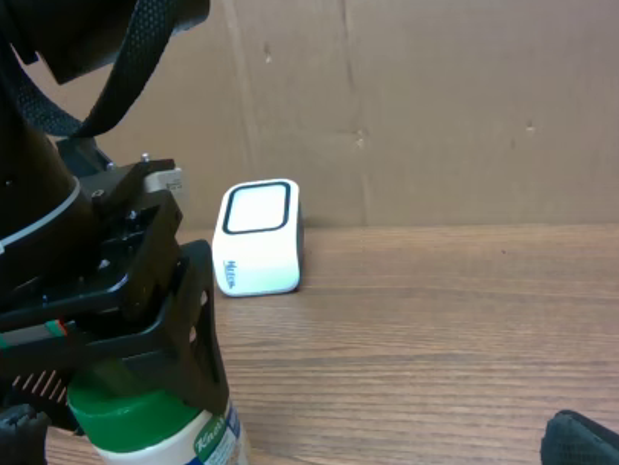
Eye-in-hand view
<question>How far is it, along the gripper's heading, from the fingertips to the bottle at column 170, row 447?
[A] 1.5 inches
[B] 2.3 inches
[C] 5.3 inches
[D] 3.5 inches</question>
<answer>[D] 3.5 inches</answer>
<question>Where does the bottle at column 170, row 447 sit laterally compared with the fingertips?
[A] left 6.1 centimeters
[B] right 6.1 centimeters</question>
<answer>[A] left 6.1 centimeters</answer>
